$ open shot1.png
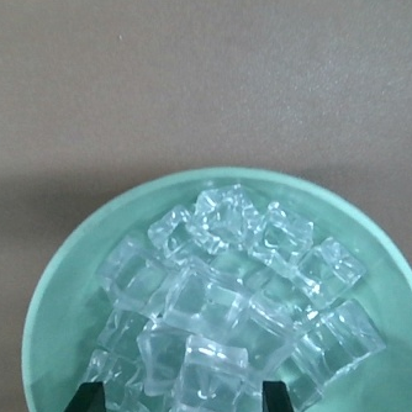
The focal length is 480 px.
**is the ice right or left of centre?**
right

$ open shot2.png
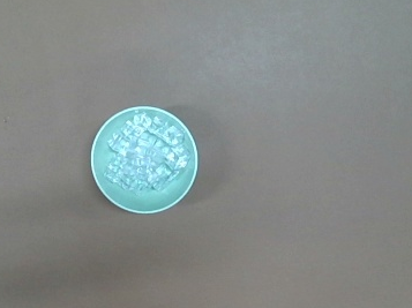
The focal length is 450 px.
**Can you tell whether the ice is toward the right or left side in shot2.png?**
left

